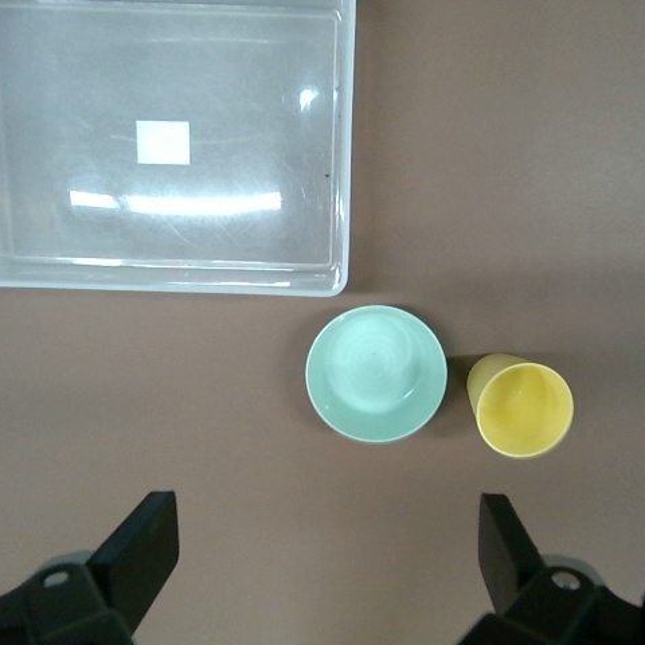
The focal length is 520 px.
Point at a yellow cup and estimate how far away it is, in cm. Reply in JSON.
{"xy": [523, 406], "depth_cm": 46.6}
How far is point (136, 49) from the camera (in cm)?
43.2
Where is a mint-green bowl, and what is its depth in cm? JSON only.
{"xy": [375, 372], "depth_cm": 48.3}
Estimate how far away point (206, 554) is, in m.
0.51
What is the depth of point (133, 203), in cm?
45.4
